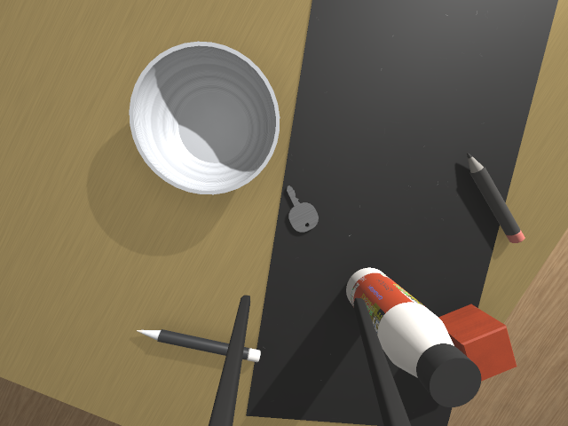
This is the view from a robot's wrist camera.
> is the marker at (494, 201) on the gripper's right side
Yes
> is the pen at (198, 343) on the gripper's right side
No
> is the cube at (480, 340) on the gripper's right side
Yes
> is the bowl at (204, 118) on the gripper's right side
No
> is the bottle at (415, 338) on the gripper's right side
Yes
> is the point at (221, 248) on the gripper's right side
No
